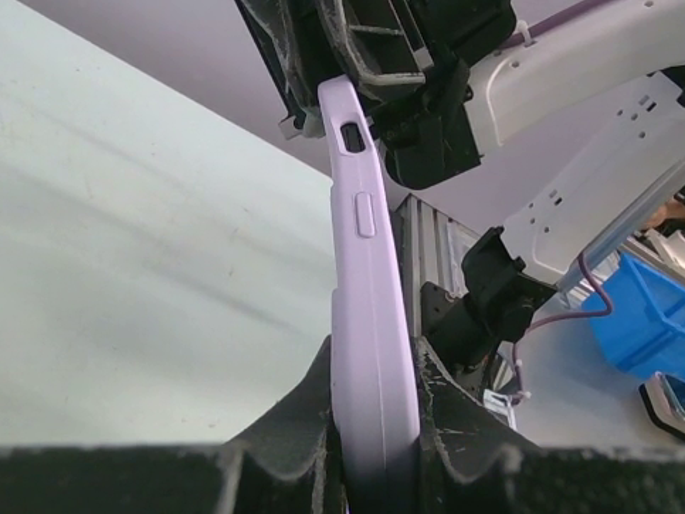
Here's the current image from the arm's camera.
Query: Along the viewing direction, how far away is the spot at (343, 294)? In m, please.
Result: 0.106 meters.
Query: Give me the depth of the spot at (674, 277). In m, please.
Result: 1.295 meters.
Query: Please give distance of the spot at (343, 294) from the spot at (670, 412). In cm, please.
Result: 77.9 centimeters.
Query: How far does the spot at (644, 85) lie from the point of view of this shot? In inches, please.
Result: 16.4 inches.
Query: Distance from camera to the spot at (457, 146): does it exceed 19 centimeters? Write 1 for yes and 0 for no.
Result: 1
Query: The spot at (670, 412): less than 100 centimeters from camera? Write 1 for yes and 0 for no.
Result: 1
